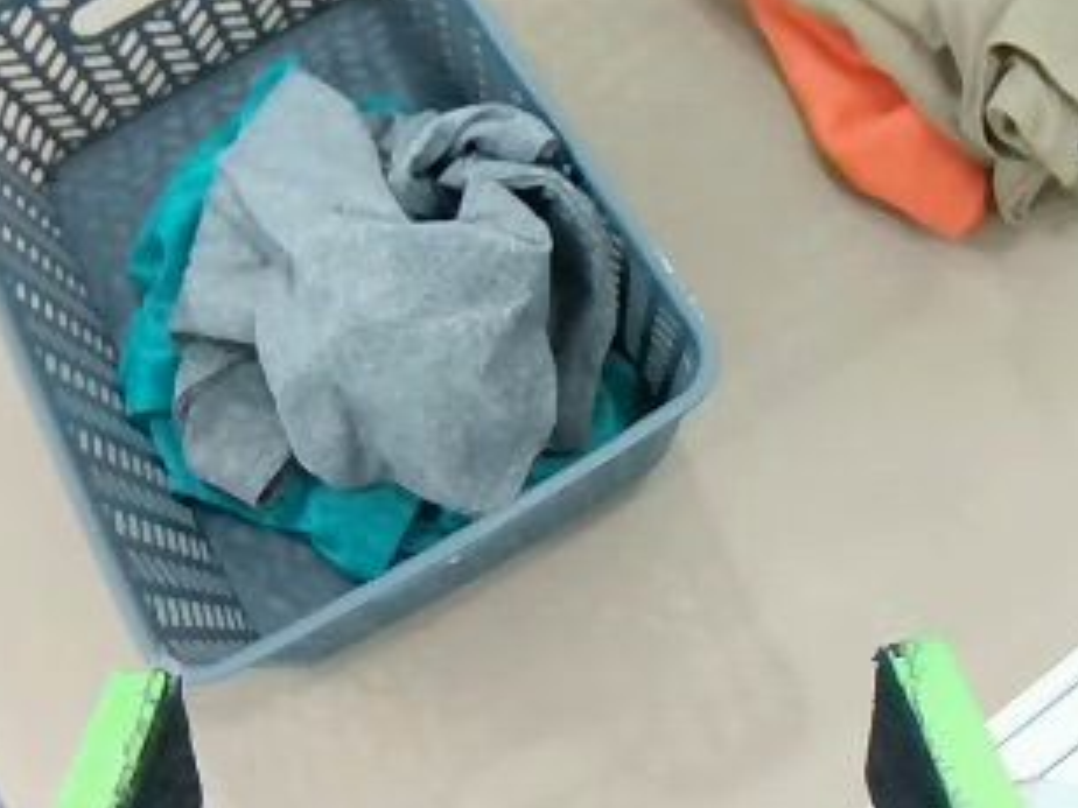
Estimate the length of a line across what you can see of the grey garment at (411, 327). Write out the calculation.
Physical size ≈ 17.4 cm
Edges: (191, 263), (597, 382)
Size in the image = sqrt((597 - 191)^2 + (382 - 263)^2) = 423 px
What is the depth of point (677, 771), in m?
0.492
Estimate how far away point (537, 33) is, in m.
0.617
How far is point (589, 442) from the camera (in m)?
0.513
